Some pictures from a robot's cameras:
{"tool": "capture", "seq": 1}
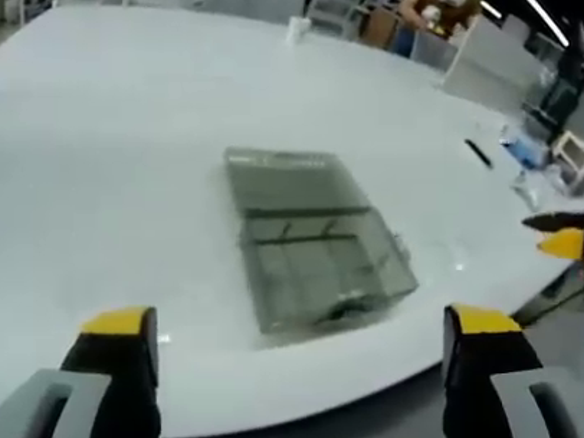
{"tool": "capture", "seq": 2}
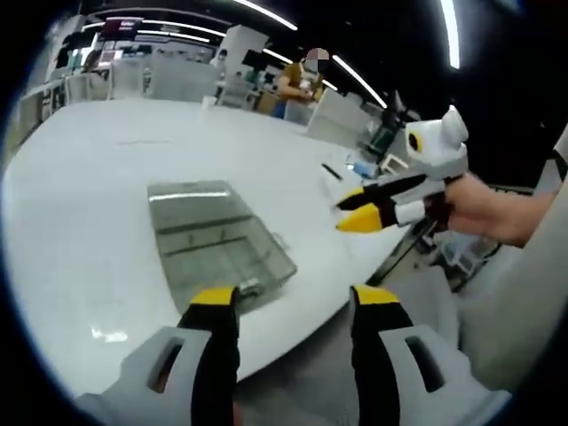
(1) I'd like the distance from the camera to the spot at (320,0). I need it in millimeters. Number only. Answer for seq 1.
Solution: 2410
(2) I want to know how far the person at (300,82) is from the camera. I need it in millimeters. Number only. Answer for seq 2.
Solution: 1363
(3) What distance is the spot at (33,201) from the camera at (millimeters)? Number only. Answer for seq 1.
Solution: 263
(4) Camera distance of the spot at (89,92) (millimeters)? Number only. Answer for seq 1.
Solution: 417
